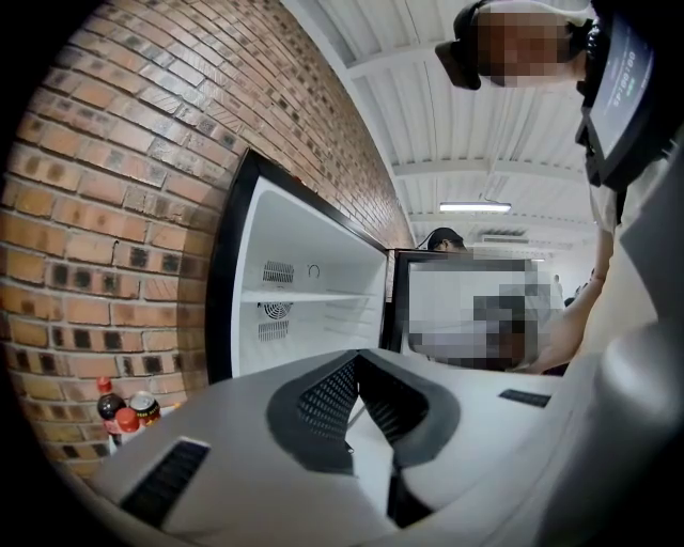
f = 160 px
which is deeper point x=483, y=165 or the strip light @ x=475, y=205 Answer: The strip light @ x=475, y=205
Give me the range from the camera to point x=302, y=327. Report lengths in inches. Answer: Approximately 15.8 in
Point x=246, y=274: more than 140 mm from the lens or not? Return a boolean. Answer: True
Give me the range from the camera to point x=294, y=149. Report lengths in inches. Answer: Approximately 20.0 in
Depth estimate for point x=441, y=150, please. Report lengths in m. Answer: Approximately 1.732 m
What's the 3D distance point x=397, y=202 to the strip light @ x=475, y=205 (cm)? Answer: Approximately 162.1 cm
